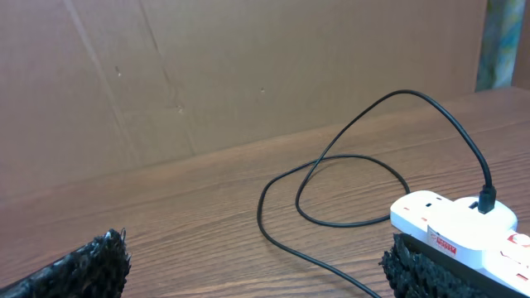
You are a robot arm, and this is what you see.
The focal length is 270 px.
On which side, left or right, of the fingers is the black plug?
That's right.

On which side, left or right, of the fingers is the white adapter?
That's right.

Suppose you drive the end effector forward by 70 mm. Would you still come up short of the black plug? True or false?
True.

How much more must the gripper move forward for its fingers to be level with the white adapter?
104 mm more.

